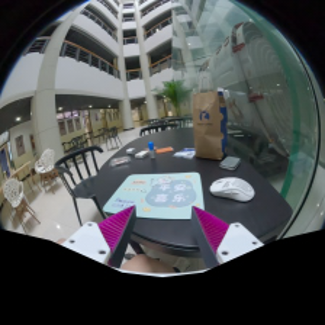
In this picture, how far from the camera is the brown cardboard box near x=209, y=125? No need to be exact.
47 cm

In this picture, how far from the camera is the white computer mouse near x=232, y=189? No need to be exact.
26 cm

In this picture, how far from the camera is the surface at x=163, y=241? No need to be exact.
20 cm

